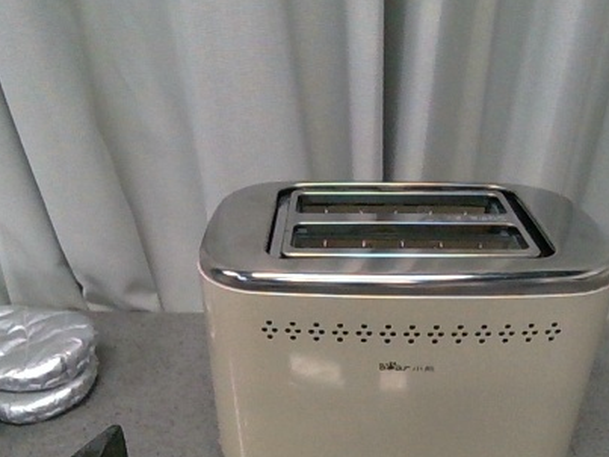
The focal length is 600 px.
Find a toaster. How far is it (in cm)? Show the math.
Location: (407, 347)
Edges: (208, 337), (598, 341)
Apparent span = √((598 - 208)² + (341 - 337)²) = 390 px
True span ≈ 22.6 cm
Depth = focal length · true span / apparent span = 600 · 22.6 / 390 = 34.8 cm
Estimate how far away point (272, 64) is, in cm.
48.8
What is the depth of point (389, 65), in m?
0.511
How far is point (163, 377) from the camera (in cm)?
53.6
